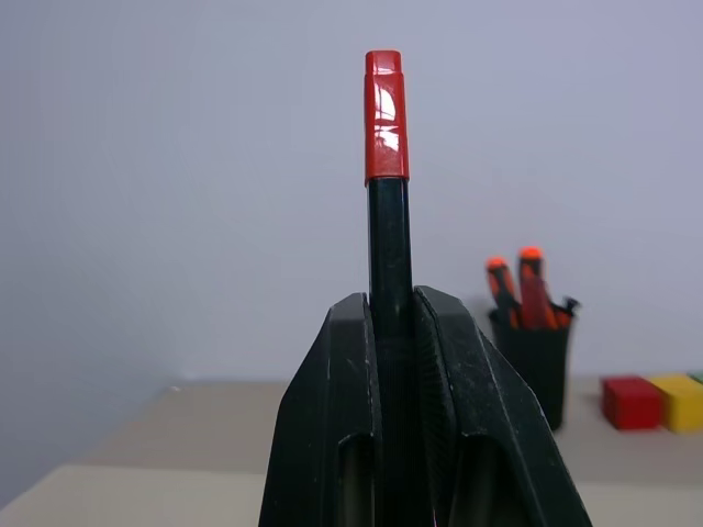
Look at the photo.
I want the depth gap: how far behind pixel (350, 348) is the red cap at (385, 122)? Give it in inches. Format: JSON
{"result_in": 1.4}
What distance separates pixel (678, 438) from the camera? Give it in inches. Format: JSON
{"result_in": 15.6}
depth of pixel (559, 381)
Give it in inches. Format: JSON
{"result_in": 17.0}
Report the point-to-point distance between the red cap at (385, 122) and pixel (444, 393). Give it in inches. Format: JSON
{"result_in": 2.8}
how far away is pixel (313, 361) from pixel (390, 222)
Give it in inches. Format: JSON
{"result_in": 1.6}
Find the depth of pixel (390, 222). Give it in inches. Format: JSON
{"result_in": 3.9}
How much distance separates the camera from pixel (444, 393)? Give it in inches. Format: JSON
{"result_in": 2.5}
